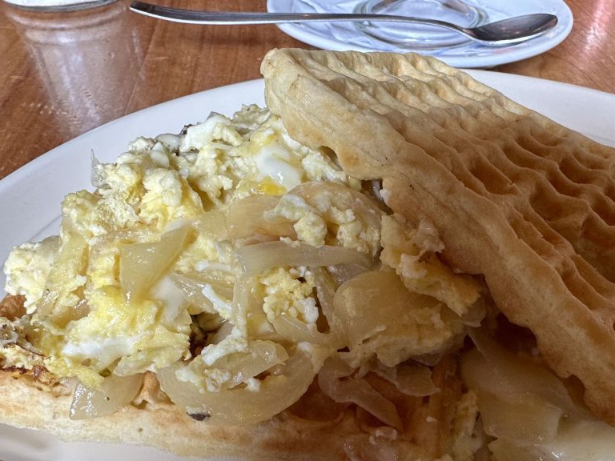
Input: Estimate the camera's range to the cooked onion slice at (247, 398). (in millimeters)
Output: 168 mm
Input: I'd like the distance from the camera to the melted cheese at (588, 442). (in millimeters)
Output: 165 mm
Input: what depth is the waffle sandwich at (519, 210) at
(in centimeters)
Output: 17.0 cm
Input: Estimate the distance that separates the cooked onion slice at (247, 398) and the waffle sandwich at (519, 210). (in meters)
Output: 0.074 m
